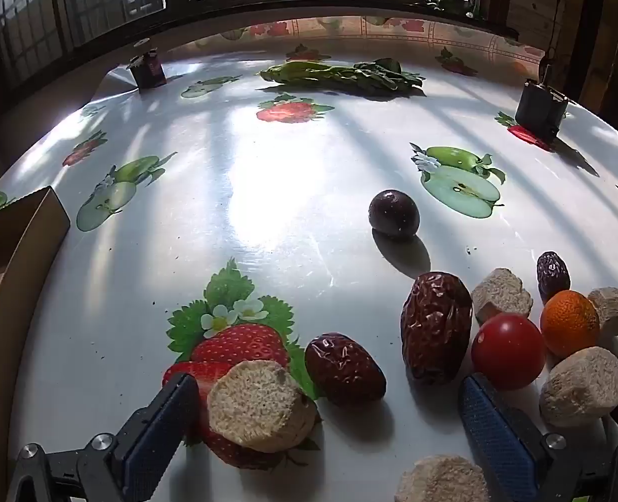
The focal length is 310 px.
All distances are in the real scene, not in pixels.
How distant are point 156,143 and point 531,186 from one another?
1.100 ft

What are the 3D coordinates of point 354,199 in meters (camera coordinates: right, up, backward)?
(0.026, 0.031, -0.180)

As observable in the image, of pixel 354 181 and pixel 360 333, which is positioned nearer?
pixel 360 333

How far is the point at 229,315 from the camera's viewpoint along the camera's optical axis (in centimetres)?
13.2

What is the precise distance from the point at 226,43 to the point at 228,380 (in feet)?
2.008

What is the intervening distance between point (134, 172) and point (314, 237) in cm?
18.0

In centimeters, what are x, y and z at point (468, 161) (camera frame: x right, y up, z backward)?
(12.5, 7.5, -21.5)

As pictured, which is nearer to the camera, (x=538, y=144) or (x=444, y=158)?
(x=444, y=158)

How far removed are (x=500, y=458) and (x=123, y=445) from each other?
0.109 meters

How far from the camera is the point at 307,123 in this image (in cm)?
25.7

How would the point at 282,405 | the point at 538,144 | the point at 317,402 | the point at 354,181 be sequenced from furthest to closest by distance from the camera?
the point at 538,144
the point at 354,181
the point at 317,402
the point at 282,405

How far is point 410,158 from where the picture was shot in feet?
0.696

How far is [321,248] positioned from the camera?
0.509 feet

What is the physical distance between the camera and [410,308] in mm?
112

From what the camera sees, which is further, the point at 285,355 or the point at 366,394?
the point at 285,355

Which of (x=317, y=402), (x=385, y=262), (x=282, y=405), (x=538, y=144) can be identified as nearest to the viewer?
(x=282, y=405)

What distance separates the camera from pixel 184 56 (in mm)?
497

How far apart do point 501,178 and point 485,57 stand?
0.435 m

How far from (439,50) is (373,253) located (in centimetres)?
52.1

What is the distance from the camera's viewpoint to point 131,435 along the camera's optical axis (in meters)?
0.065

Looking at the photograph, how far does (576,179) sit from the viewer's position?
0.684ft

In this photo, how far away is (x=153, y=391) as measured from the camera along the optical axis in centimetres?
10.8

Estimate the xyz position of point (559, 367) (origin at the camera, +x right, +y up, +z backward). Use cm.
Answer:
(10.3, -4.5, -8.9)
